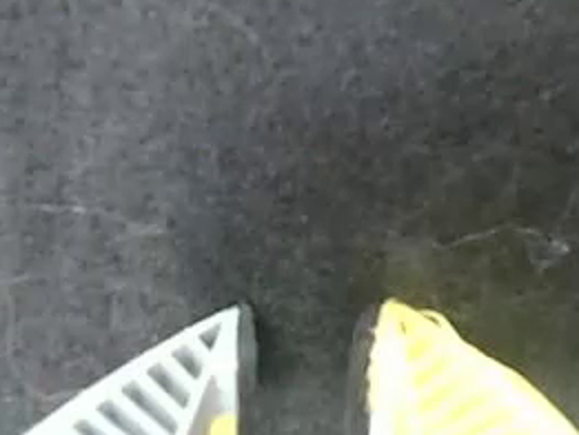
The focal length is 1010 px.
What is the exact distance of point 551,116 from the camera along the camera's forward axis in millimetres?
122

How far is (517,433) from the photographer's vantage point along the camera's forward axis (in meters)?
0.095

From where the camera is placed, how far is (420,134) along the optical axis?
12.4cm

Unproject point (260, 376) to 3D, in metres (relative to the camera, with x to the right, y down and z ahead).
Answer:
(-0.004, 0.022, 0.146)

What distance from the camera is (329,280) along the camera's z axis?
13.7 cm

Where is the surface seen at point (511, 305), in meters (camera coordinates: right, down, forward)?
(0.030, 0.012, 0.137)

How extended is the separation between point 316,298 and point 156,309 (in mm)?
22

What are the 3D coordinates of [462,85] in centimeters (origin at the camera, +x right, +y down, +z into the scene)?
(2.1, -1.6, 12.0)

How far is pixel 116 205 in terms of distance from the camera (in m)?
0.132

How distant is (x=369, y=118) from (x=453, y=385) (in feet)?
0.116

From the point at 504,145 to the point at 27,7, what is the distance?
6.0 centimetres

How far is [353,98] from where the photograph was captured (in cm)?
12.2

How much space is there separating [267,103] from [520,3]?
0.107ft

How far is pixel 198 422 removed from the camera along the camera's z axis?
0.105 m

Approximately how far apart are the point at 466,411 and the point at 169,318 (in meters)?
0.053

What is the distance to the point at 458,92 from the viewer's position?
0.396ft

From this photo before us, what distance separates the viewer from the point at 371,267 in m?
0.135

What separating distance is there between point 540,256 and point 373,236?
22mm
